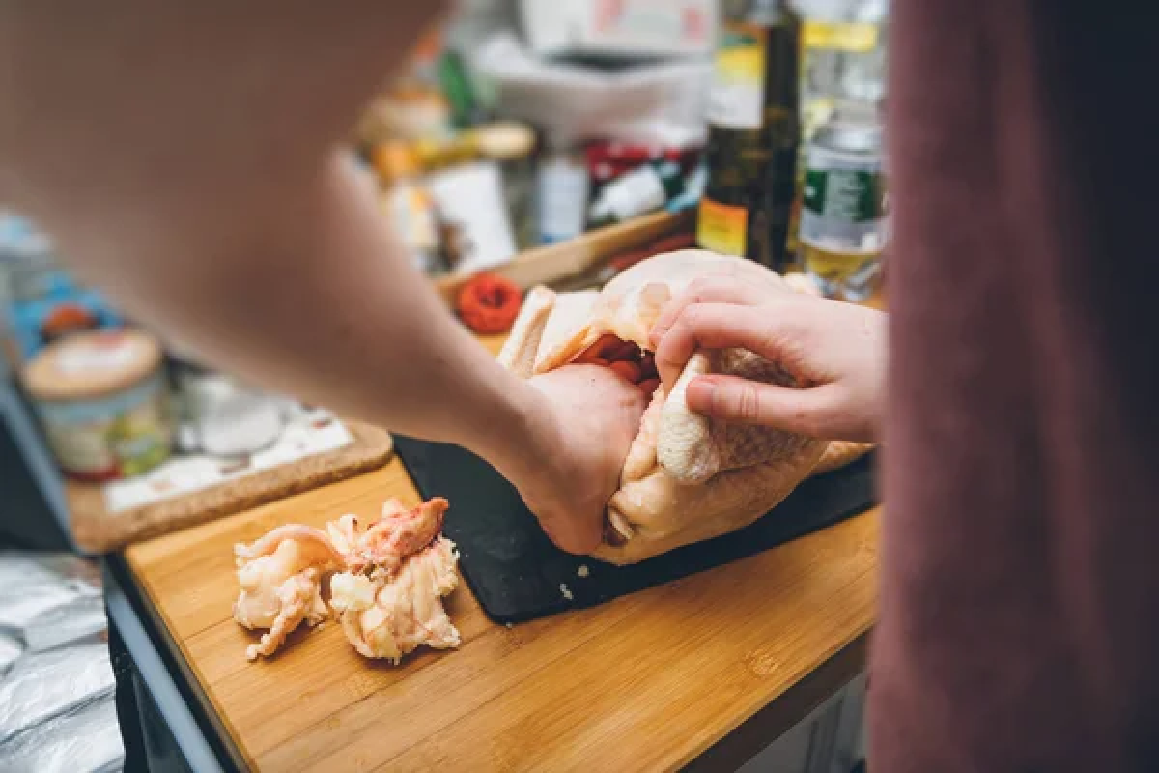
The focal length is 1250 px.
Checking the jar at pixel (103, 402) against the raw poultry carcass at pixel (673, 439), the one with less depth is the raw poultry carcass.
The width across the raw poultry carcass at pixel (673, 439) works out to 218 millimeters.
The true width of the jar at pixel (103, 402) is 104 millimeters.
